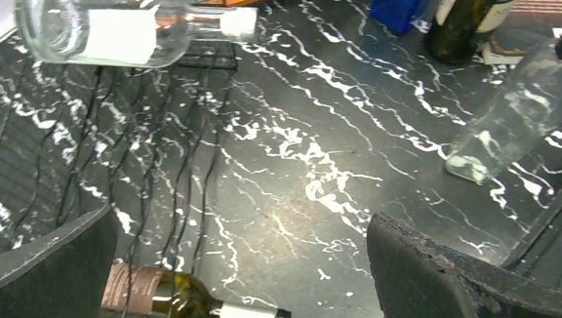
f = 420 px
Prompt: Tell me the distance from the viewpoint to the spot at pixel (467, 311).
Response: About 3.3 in from the camera.

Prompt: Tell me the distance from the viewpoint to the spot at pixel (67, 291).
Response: About 4.1 in from the camera.

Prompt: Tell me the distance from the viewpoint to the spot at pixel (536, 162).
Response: About 21.0 in from the camera.

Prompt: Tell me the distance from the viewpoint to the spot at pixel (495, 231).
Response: About 19.7 in from the camera.

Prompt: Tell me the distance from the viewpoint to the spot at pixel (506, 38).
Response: About 22.8 in from the camera.

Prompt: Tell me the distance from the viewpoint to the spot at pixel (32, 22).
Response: About 15.4 in from the camera.

